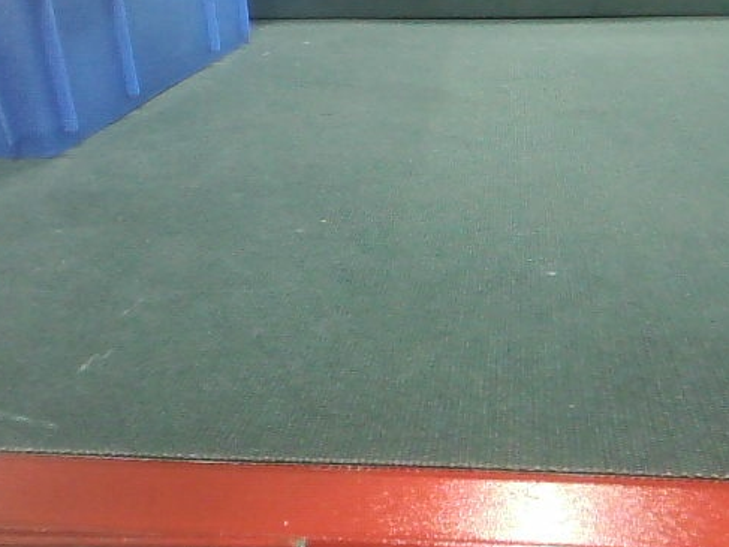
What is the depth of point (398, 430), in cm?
28.0
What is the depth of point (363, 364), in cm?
32.3
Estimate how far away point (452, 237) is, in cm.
44.5
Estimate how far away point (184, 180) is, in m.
0.53
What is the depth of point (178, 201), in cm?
49.9
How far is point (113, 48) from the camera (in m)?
0.64
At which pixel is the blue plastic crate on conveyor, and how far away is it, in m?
(90, 12), 0.601 m
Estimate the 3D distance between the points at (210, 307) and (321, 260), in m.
0.07
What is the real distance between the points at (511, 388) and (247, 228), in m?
0.23
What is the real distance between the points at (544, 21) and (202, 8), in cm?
48.1
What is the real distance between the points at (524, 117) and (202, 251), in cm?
34.5
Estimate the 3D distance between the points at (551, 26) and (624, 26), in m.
0.10
